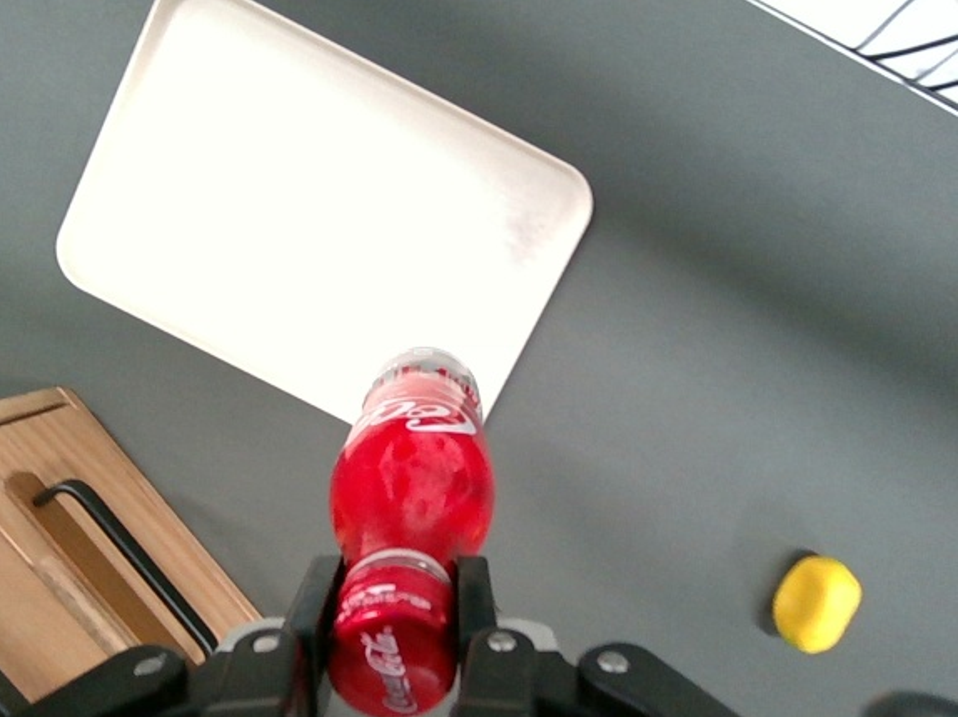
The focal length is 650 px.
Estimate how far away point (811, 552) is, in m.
0.562
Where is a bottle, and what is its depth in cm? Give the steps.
Position in the image: (411, 479)
Edges: (335, 532), (485, 535)
Size in pixels = √((485 − 335)² + (535 − 532)²) = 150 px
Physical size ≈ 3.8 cm
Distance from the camera = focal length × physical size ÷ size in pixels = 650 × 3.8 ÷ 150 = 16.5 cm
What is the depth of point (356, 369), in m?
0.544
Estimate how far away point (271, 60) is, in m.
0.510
